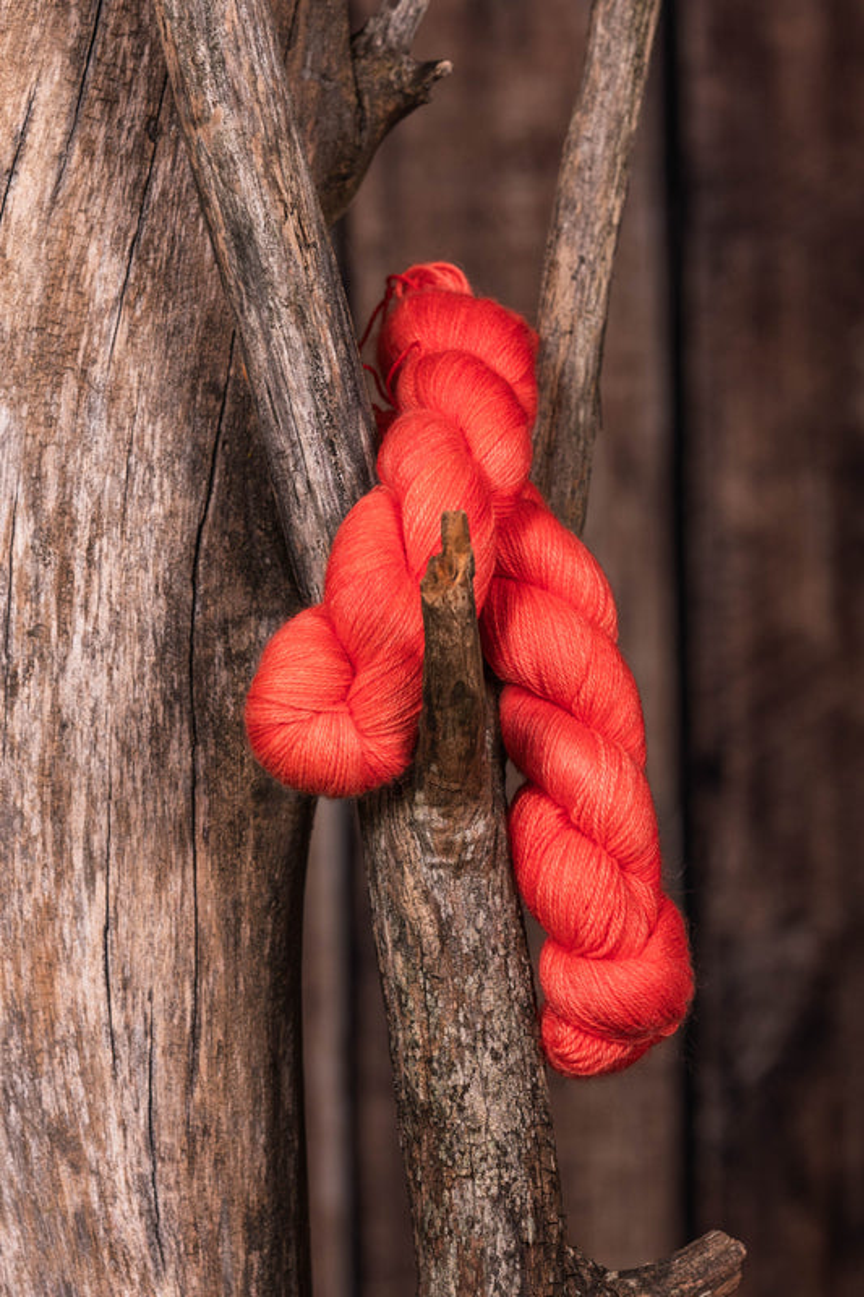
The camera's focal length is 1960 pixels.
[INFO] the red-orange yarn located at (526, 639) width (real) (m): 0.163
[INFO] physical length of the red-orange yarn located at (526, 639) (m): 0.350
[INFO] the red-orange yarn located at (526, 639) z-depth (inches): 33.6
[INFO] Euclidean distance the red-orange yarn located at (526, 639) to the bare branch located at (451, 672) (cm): 9.0
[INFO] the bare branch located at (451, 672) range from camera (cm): 77.1
